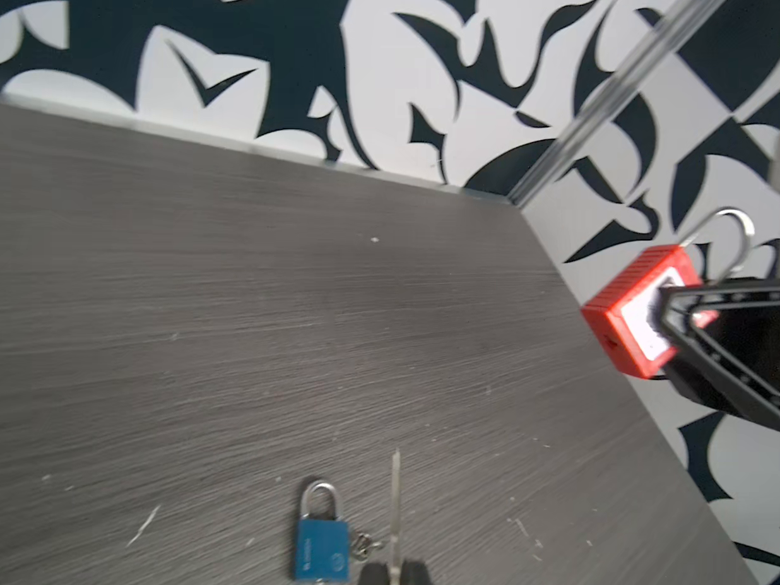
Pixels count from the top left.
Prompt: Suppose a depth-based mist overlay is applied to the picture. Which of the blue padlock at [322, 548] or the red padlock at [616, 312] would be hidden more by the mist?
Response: The blue padlock.

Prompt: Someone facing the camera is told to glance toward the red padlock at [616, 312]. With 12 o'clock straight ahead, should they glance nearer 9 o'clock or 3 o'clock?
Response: 9 o'clock.

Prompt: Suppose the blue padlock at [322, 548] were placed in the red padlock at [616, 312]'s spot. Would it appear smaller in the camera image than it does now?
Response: No.

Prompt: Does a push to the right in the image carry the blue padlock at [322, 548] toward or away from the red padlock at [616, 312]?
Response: Toward.

